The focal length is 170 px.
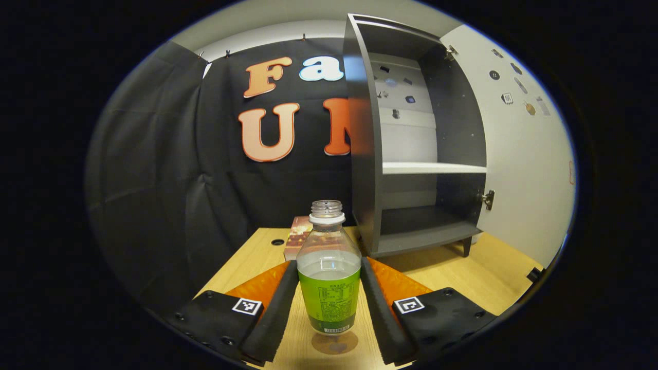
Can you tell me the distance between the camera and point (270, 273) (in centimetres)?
11.2

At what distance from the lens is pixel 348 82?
1.600ft

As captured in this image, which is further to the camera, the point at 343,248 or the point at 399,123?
the point at 399,123

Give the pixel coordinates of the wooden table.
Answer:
(493, 277)

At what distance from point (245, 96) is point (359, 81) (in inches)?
27.57

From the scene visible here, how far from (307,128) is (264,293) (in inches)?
30.23

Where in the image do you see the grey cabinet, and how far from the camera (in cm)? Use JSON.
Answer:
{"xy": [426, 169], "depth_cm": 31.8}

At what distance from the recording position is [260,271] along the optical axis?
453 mm

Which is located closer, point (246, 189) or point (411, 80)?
point (411, 80)

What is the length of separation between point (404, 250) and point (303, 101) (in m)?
0.812

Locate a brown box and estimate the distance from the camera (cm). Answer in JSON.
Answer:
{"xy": [297, 236], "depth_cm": 48.3}

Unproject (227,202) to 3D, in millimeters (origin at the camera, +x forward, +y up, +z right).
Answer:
(830, -95, -583)

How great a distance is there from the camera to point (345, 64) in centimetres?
48.7

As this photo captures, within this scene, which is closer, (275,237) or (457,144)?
(457,144)

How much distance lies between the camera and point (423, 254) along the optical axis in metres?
0.482

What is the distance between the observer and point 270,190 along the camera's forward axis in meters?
0.806

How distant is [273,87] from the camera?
688 mm

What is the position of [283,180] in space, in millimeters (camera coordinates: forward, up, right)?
(789, 47, -219)

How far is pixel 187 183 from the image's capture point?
0.615 metres

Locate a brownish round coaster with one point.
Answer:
(335, 344)

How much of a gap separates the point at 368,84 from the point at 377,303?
1.266 feet
